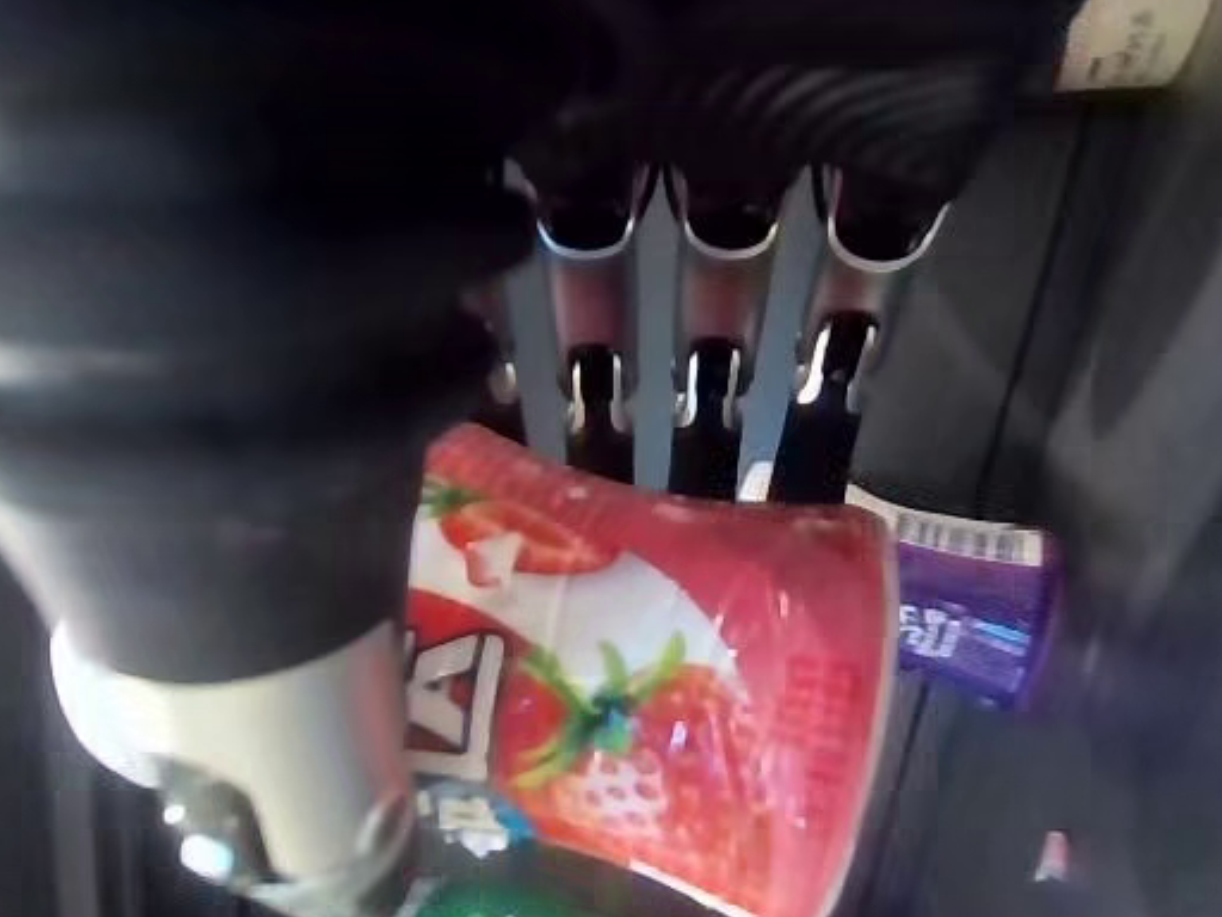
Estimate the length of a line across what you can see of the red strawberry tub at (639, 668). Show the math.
Real span ≈ 4.5 cm
Edge pixels: (599, 855), (676, 500)
Span in the image = √((676 - 599)² + (855 - 500)²) = 363 px
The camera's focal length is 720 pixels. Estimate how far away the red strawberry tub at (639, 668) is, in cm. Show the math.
Distance from the camera = focal length · real span / span in the image = 720 · 4.5 / 363 = 8.9 cm
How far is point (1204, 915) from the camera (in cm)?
8.5
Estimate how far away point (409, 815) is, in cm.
7.8
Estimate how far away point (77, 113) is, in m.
0.036
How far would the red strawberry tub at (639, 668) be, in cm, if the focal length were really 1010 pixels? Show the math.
Distance from the camera = focal length · real span / span in the image = 1010 · 4.5 / 363 = 12.5 cm
